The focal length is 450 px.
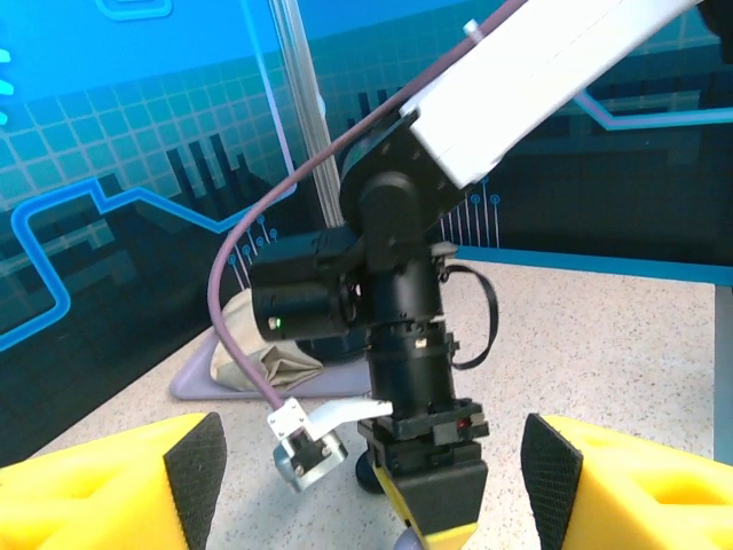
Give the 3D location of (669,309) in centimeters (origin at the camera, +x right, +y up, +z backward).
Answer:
(38.9, -4.6, -56.7)

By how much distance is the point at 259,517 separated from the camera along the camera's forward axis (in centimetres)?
42.6

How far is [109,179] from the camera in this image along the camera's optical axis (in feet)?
2.050

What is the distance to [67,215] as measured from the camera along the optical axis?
23.11 inches

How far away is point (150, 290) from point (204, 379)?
0.172m

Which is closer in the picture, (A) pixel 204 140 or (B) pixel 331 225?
(A) pixel 204 140

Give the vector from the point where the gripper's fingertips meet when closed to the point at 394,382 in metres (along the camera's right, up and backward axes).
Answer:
(0.016, -0.032, -0.183)

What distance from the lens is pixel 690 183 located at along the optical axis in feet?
2.025

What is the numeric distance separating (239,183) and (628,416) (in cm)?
68.4

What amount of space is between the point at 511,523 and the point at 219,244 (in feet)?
2.032

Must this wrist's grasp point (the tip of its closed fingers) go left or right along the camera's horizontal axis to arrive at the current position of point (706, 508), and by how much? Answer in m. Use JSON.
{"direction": "right", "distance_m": 0.048}

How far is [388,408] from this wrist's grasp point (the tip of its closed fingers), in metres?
0.192

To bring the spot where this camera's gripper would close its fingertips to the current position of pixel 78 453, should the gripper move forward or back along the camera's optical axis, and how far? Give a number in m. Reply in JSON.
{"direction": "back", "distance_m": 0.020}

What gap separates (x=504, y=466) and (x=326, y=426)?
23.6 cm

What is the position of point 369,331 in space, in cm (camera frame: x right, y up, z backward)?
(0.2, -3.8, -29.6)

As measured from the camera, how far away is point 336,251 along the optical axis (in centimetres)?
27.9

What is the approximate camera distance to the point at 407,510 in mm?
264

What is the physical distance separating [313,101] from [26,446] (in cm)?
72.5

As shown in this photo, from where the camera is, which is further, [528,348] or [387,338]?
[528,348]

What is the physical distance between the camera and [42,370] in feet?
1.897

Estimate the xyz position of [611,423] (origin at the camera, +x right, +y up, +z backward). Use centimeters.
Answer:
(24.3, -14.8, -43.8)

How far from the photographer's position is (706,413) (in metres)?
0.426

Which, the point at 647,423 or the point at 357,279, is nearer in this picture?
the point at 357,279

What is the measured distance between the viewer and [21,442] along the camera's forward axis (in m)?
0.565

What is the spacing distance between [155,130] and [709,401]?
0.781 meters

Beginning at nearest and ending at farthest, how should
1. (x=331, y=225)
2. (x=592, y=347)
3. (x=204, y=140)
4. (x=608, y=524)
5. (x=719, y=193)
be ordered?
(x=608, y=524)
(x=592, y=347)
(x=719, y=193)
(x=204, y=140)
(x=331, y=225)

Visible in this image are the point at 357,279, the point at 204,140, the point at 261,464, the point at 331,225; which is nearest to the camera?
the point at 357,279
